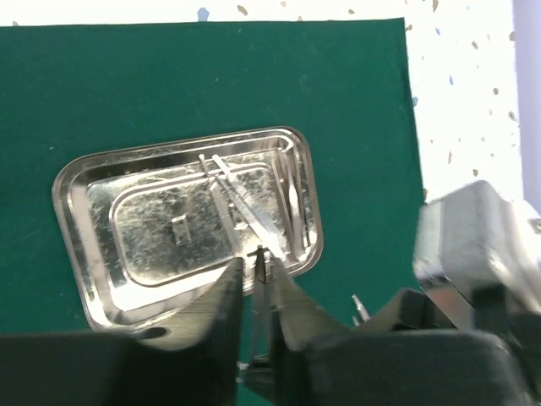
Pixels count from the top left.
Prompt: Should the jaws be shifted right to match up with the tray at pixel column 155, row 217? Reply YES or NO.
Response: NO

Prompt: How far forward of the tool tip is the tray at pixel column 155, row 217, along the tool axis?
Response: About 11.6 centimetres

